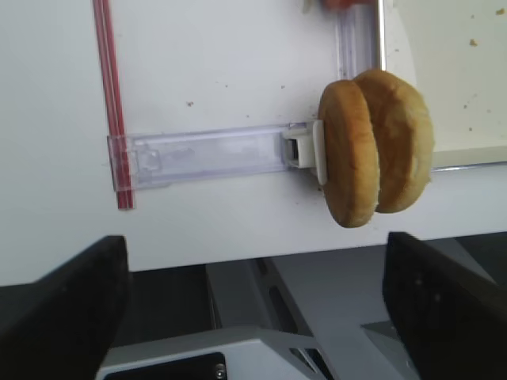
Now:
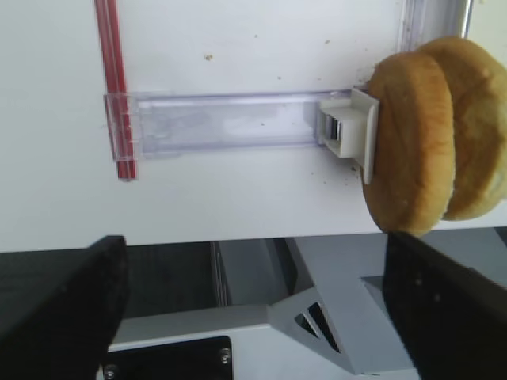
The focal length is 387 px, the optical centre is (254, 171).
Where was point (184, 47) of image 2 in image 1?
[170, 96]
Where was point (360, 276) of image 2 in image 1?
[359, 324]
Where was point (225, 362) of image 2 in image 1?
[220, 377]
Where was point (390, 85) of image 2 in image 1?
[328, 105]
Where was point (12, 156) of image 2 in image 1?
[29, 194]
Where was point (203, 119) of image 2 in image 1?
[189, 153]
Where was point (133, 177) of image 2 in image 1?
[131, 207]
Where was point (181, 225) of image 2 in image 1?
[174, 249]
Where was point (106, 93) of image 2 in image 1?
[109, 135]
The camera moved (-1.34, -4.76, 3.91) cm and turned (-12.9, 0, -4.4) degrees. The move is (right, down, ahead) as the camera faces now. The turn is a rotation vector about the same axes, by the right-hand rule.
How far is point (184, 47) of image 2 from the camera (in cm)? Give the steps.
Same point in image 1: (170, 96)
Lens distortion: small
Without the rotation = (170, 96) rotated by (12.9, 0, 4.4) degrees = (174, -7)
Parallax in y = -7 - 47 = -54 px
Pixels from centre = -7 - 171 = -178 px
Depth = (focal length · move down - pixels from centre · move ahead) / parallax = (387 · (-4.76) - (-178) · 3.91) / (-54) = (-1842.12 - (-695.98)) / (-54) = -1146.14 / (-54) = 21.2 cm
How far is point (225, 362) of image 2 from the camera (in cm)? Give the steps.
Same point in image 1: (220, 377)
Lens distortion: small
Without the rotation = (220, 377) rotated by (12.9, 0, 4.4) degrees = (212, 273)
Parallax in y = 273 - 362 = -89 px
Pixels from centre = 273 - 171 = 102 px
Depth = (focal length · move down - pixels from centre · move ahead) / parallax = (387 · (-4.76) - 102 · 3.91) / (-89) = (-1842.12 - 398.82) / (-89) = -2240.94 / (-89) = 25.2 cm
